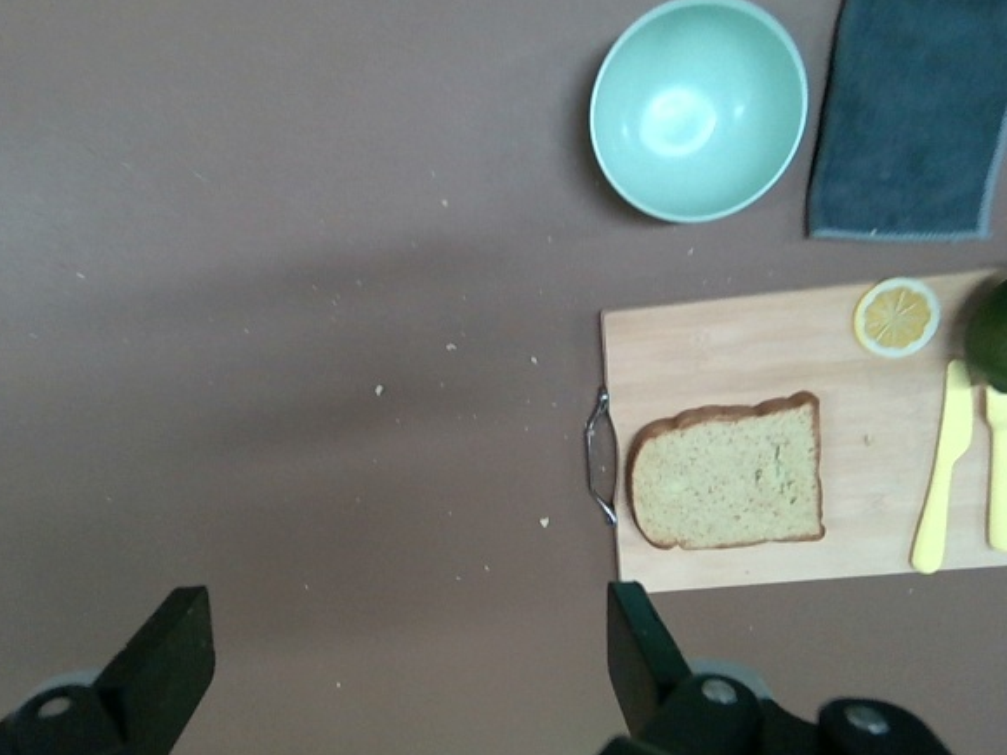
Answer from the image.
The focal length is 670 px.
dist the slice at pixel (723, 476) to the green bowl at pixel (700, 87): 27.9 centimetres
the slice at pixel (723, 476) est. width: 14.1 centimetres
